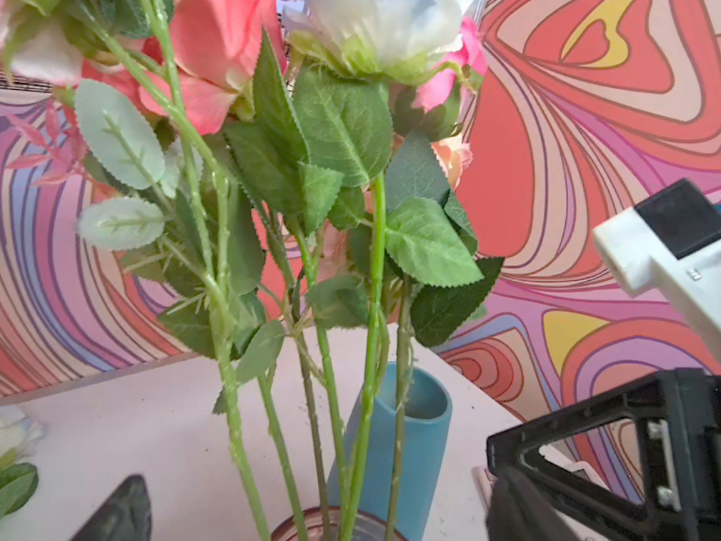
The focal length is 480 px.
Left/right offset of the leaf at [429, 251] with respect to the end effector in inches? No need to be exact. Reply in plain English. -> About 2 inches to the right, I think.
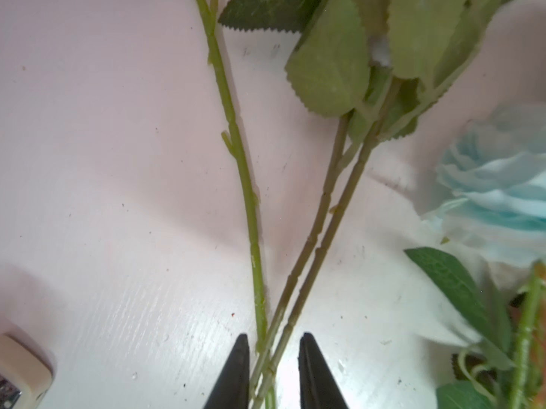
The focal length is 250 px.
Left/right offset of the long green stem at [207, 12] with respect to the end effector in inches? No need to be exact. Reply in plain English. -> About 1 inch to the left, I think.
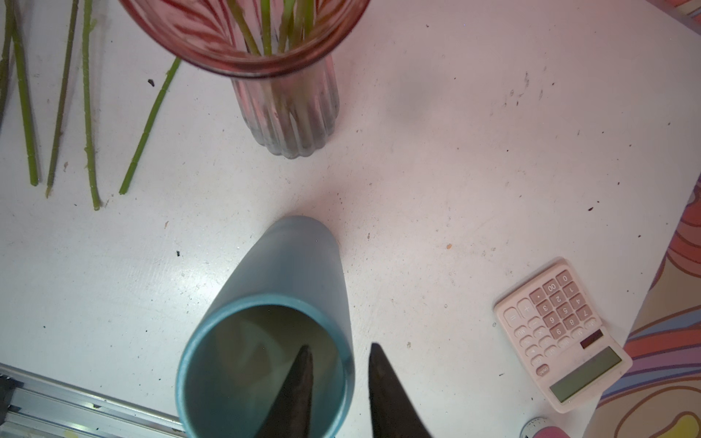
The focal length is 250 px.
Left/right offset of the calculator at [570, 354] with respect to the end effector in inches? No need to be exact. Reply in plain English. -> About 12 inches to the right, I think.
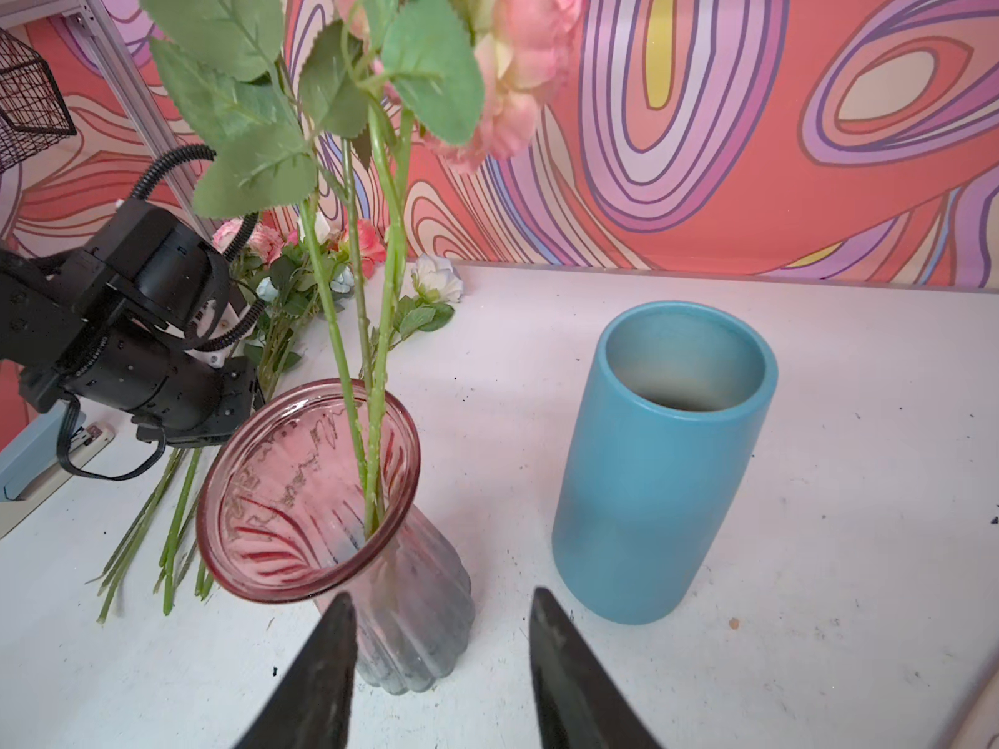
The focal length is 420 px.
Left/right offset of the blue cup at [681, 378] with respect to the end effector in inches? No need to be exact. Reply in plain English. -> About 5 inches to the right, I think.
